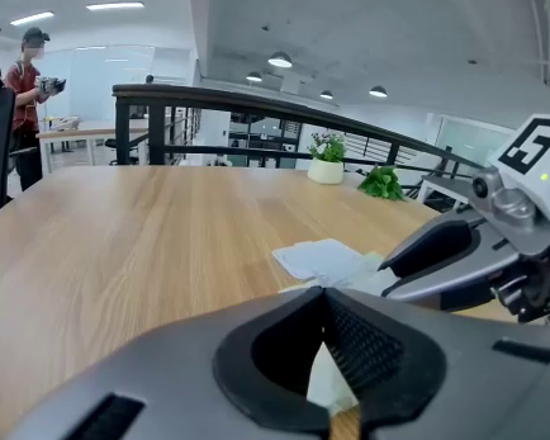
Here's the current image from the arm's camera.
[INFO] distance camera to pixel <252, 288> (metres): 0.23
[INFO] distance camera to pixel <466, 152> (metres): 3.04
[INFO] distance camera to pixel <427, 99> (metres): 3.38
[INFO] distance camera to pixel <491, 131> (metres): 2.39
